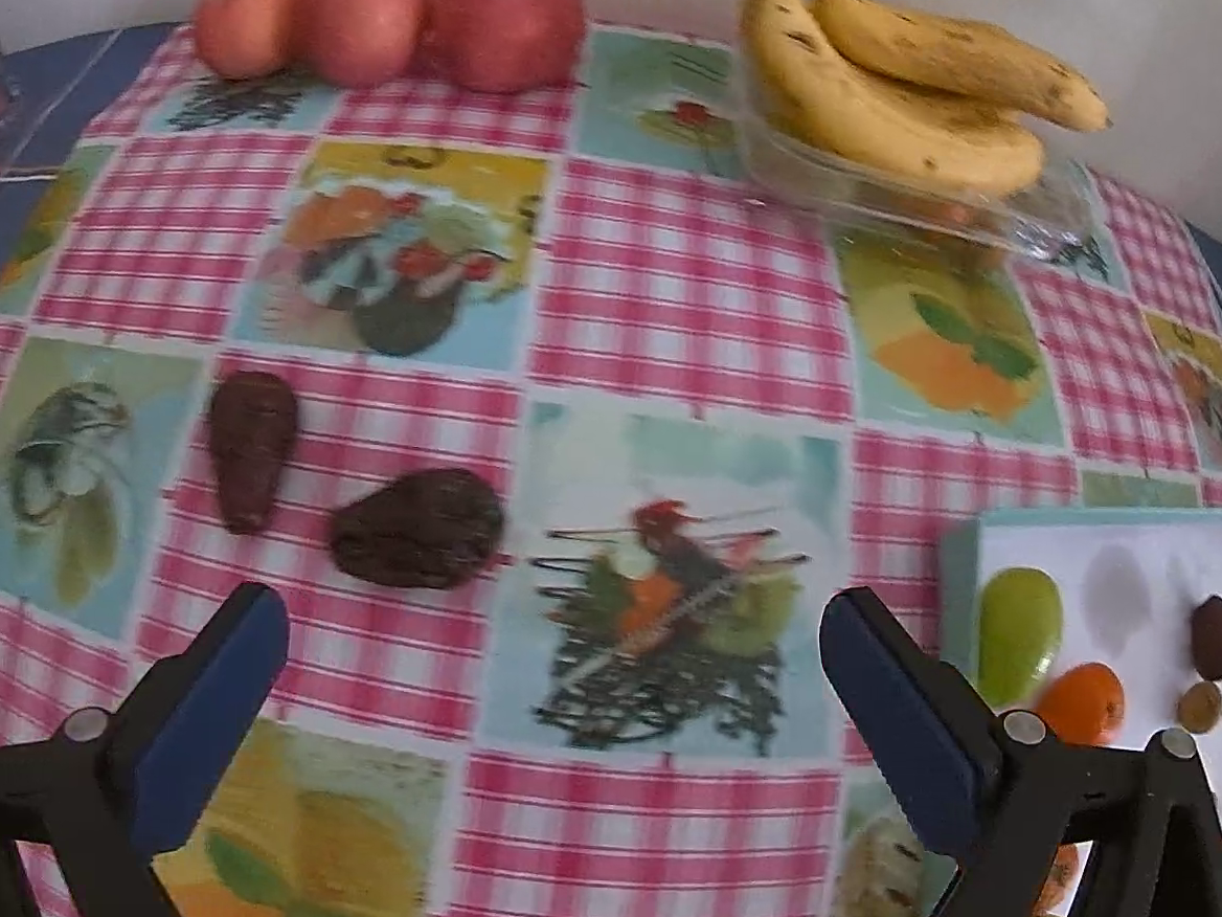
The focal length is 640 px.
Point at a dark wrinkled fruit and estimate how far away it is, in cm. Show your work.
Position in the image: (430, 529)
Opposite edges: (416, 472), (416, 586)
Apparent size = 586 - 472 = 114 px
True size ~ 3.4 cm
Depth = focal length * true size / apparent size = 640 * 3.4 / 114 = 19.1 cm
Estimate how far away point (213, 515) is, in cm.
20.3
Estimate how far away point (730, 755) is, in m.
0.18
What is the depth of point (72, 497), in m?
0.20
